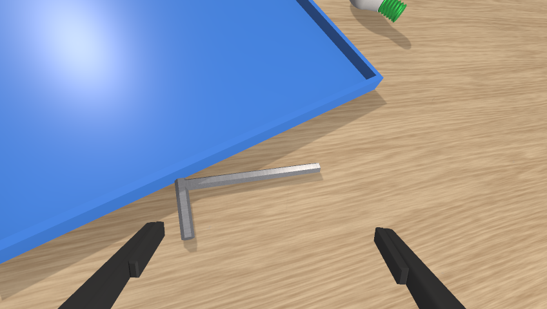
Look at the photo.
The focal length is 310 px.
How far do I shift left or right to line up with the hex key? Tell me briefly.
Around 2.0 centimetres to the left.
How far left or right of the fingertips is the tray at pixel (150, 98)? Tell me briefly.
About 5.8 centimetres to the left.
Given the gripper's current pointing direction, how far ahead of the fingertips is the tray? Tell me briefly.
About 6.1 centimetres.
Is the spot at pixel (408, 212) to the gripper's left or to its right? Tell me briefly.
My answer: right.
How far must I translate sideways so my jaws align with the spot at pixel (169, 154)? Tell me briefly.
Estimate: 4.5 centimetres to the left.
Which vertical adjustment, up or down in the camera picture, aims the jaws straight at the tray? Tell me briefly.
In the picture, up.
Tell me the gap between the fingertips and the spot at pixel (346, 243). Answer in a sentence.
The spot at pixel (346, 243) is 5.4 centimetres away.
Along the tool's pointing axis, how far past the tip is the hex key? Tell me briefly.
3.7 centimetres forward.
